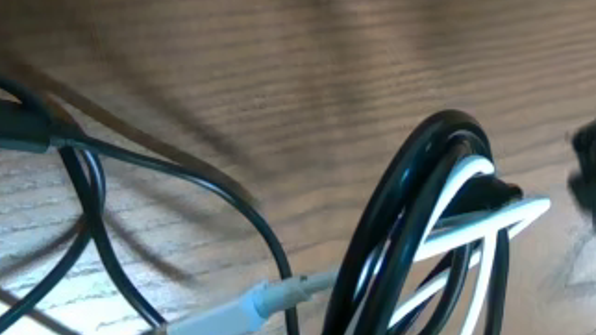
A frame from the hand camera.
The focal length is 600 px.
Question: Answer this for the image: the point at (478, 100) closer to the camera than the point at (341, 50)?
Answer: Nope.

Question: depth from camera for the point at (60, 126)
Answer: 161mm.

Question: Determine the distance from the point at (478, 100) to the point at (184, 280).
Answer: 130mm.

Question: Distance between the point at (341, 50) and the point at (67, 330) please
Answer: 118mm.

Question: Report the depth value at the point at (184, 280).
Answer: 183mm.

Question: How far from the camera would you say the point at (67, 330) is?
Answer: 169mm.

